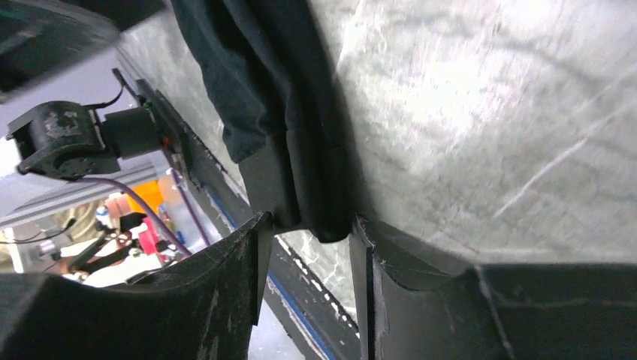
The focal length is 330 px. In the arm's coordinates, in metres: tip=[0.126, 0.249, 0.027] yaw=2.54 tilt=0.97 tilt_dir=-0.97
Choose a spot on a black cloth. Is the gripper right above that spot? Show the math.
Black cloth: pixel (253, 39)
Going straight down, the gripper lands at: (311, 219)
Gap right in the picture: about -0.041 m
Gap up in the picture: about 0.071 m
Picture right, in the arm's axes = (cos(yaw), sin(yaw)) = (cos(2.54), sin(2.54)) = (-0.824, 0.566)
Picture up, in the arm's axes = (-sin(yaw), cos(yaw)) = (-0.566, -0.824)
Move = gap right * picture right + gap up * picture up = -0.041 * (-0.824, 0.566) + 0.071 * (-0.566, -0.824) = (-0.006, -0.082) m
Goal = tip + move = (0.126, 0.249) + (-0.006, -0.082) = (0.120, 0.167) m
Length of the move = sqrt((-0.006)^2 + (-0.082)^2) = 0.082 m
Lined up (within 0.02 m)? 0.082 >= 0.02, so no
